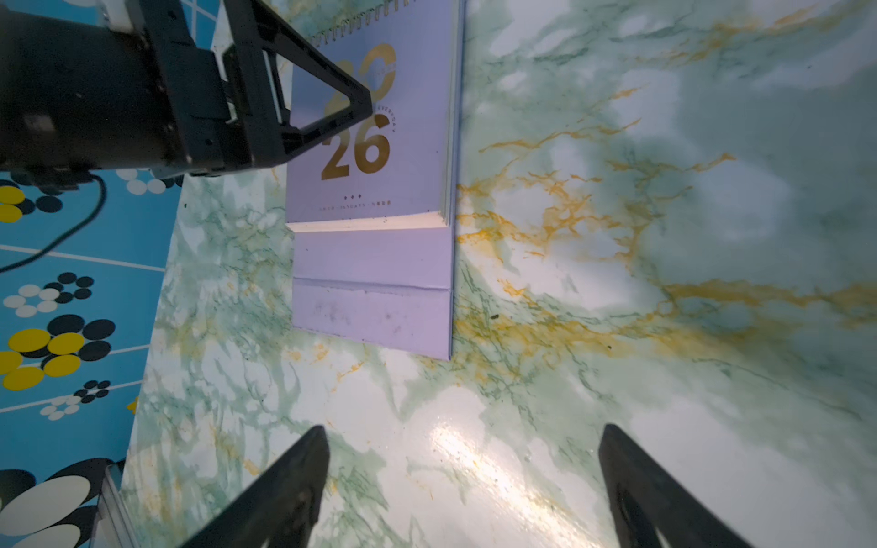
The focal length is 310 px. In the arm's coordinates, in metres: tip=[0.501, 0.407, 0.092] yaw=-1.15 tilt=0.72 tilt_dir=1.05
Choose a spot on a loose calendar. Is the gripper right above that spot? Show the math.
Loose calendar: pixel (376, 265)
Spot straight below the gripper: (521, 386)
Offset right in the image ≈ -0.100 m
Offset up in the image ≈ 0.063 m
Image right, in the arm's axes = (cos(yaw), sin(yaw)) = (cos(-1.15), sin(-1.15)) = (0.408, -0.913)
Image up, in the arm's axes = (-sin(yaw), cos(yaw)) = (0.913, 0.408)
Move = offset right × image right + offset up × image up = -0.100 × (0.408, -0.913) + 0.063 × (0.913, 0.408) = (0.017, 0.117) m
New position = tip + move = (0.501, 0.407) + (0.017, 0.117) = (0.518, 0.524) m
Length of the move = √(0.017² + 0.117²) = 0.118 m
Lined up (within 0.02 m)? 0.118 ≥ 0.02, so no
